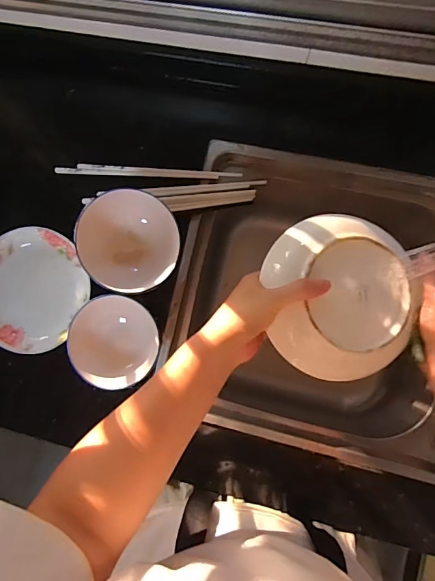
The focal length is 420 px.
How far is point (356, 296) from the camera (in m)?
0.410
